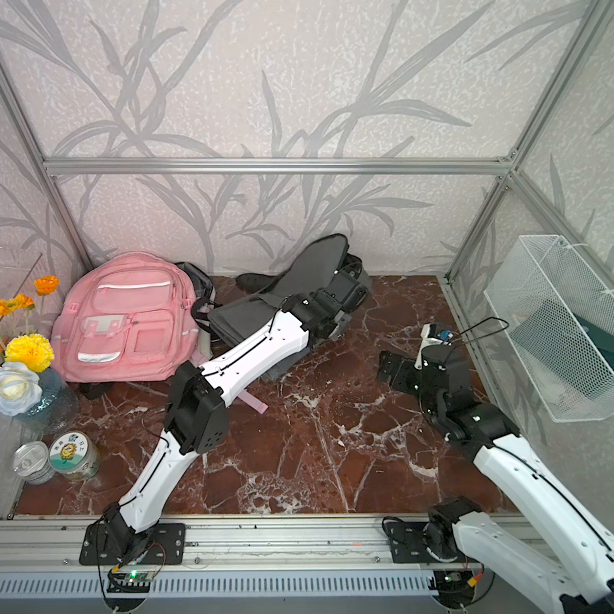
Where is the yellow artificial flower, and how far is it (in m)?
(34, 350), 0.683 m
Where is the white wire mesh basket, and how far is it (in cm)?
(591, 361), 62.0 cm
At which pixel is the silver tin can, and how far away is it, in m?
(31, 459), 0.809 m
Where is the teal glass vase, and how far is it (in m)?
(55, 407), 0.846 m
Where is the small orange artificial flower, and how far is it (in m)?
(47, 284), 0.751 m
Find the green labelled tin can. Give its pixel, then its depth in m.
(74, 454), 0.786 m
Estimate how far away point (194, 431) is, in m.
0.555
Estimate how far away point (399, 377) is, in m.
0.714
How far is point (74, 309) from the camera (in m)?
1.069
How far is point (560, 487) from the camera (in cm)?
47.0
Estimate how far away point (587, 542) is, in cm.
42.3
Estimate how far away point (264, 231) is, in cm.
115.1
